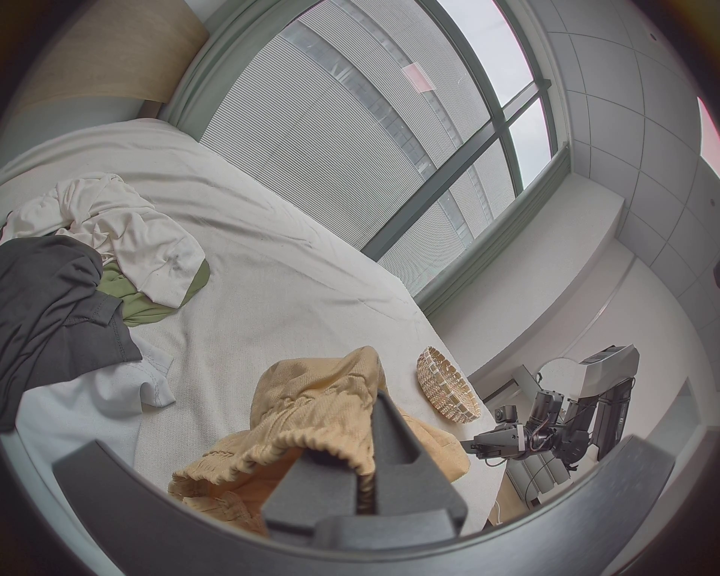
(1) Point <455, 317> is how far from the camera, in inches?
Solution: 76 in
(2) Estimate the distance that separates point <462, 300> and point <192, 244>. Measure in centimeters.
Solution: 221 cm
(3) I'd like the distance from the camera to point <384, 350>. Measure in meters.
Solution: 0.54 m
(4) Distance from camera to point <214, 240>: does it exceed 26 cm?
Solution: yes
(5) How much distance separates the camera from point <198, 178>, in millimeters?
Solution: 432 mm
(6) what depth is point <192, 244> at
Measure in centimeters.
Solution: 27 cm
